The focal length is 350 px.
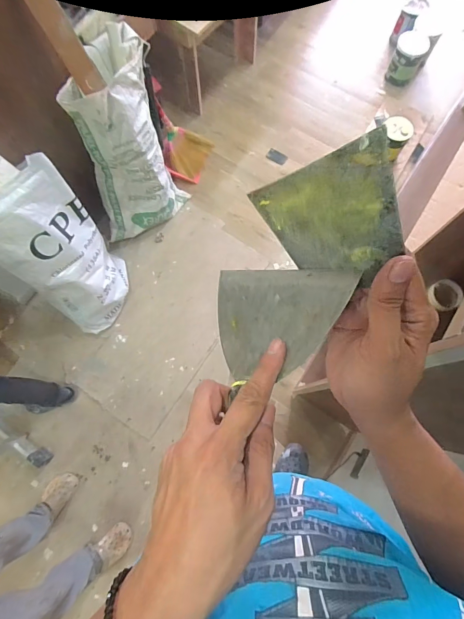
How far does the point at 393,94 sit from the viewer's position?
210.6 centimetres

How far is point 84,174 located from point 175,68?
2.721 feet

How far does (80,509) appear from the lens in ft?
5.198

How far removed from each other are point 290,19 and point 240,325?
271.3cm

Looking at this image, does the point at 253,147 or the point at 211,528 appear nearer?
the point at 211,528

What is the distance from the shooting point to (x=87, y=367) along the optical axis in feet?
5.748

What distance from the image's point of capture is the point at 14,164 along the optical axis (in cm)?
131.9

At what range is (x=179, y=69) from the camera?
189.4 cm

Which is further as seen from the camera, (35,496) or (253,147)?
(253,147)

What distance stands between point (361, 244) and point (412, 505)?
0.215 m

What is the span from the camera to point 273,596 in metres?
0.248

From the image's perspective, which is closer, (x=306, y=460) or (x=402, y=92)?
(x=306, y=460)

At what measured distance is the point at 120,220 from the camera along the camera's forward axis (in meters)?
1.788

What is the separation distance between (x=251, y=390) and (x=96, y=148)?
60.09 inches

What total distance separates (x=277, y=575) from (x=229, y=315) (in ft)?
0.677

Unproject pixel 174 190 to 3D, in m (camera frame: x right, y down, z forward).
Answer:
(-0.315, -0.643, 1.915)

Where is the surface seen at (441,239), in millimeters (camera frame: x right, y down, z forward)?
(543, -180, 914)

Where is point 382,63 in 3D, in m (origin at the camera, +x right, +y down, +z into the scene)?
(0.933, -1.519, 2.183)

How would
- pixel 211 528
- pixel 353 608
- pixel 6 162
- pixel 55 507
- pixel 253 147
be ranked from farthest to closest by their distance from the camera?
pixel 253 147 > pixel 55 507 > pixel 6 162 > pixel 353 608 > pixel 211 528

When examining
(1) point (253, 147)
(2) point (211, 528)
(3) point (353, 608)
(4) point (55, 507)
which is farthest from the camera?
(1) point (253, 147)

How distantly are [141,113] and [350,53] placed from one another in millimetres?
1572

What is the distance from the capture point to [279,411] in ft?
5.614

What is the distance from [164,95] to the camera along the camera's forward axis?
1.956 m
